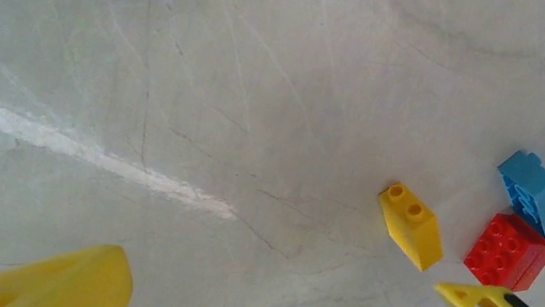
If the frame were rotated by one half-turn, where would the red lego seen at (504, 251) sit relative to the yellow brick seen at (411, 221), left or right?
left

Turning the picture a quarter turn clockwise, is the yellow brick seen at (411, 221) then above or below the red lego seen at (504, 251)?
above

